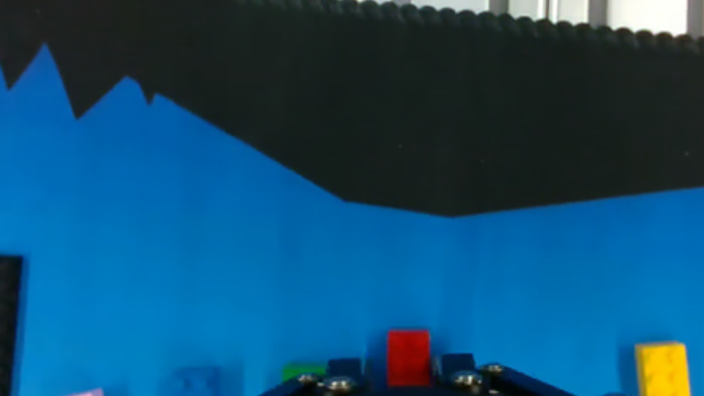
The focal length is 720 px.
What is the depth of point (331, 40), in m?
0.290
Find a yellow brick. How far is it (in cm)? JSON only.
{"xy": [664, 388], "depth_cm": 27.3}
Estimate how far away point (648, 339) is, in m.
0.282
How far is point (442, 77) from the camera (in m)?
0.289
